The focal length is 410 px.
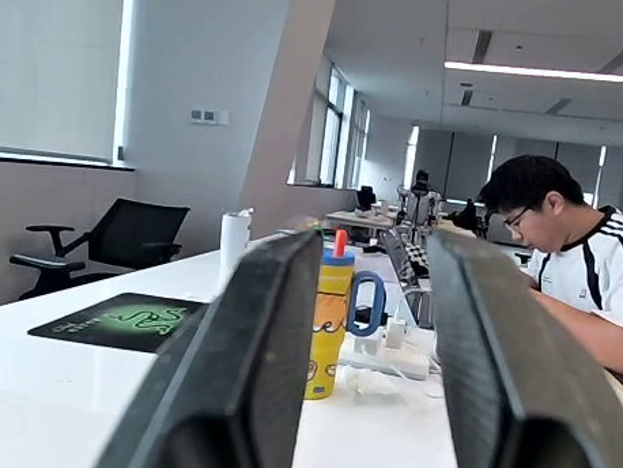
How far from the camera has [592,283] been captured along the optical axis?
914 mm

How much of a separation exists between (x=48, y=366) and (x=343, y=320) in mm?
425

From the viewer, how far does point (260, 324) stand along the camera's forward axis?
64 millimetres

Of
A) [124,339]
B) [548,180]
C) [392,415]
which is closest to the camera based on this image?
[392,415]

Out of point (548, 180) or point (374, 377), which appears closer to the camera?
point (374, 377)

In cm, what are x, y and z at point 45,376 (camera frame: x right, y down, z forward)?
(-35.7, 19.3, 61.7)

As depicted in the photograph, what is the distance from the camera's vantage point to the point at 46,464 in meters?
0.441

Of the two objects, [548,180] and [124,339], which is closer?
[124,339]

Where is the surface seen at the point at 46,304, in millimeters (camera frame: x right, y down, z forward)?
(-521, 139, 904)

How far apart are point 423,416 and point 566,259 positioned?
0.692m

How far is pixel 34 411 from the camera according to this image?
532mm

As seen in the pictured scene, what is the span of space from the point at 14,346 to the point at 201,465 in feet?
2.588

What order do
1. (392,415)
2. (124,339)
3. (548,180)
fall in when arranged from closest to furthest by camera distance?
1. (392,415)
2. (124,339)
3. (548,180)

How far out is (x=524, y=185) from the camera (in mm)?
1009

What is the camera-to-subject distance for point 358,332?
0.619 meters

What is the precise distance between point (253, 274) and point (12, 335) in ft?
2.733

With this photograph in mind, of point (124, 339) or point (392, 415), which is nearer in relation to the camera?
point (392, 415)

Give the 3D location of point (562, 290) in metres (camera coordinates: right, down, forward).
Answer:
(0.653, 0.148, 1.009)

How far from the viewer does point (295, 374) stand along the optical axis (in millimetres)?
75

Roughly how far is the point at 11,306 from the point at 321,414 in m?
0.663

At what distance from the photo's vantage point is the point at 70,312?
2.862 feet

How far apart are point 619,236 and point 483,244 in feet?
3.527

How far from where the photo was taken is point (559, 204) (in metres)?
0.990
